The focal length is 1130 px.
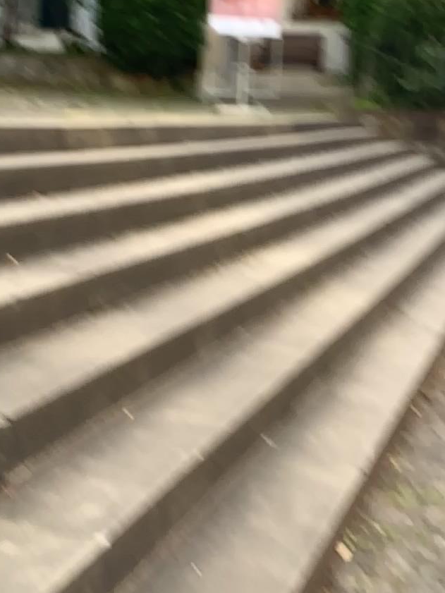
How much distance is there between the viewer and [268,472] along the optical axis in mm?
3250

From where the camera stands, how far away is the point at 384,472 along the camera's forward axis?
3922mm

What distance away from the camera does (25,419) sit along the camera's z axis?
9.39 ft

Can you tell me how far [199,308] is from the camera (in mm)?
4411

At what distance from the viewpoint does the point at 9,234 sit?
13.3ft

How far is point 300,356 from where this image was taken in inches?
174

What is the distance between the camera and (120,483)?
9.41 feet

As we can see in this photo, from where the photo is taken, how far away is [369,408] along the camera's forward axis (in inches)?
167
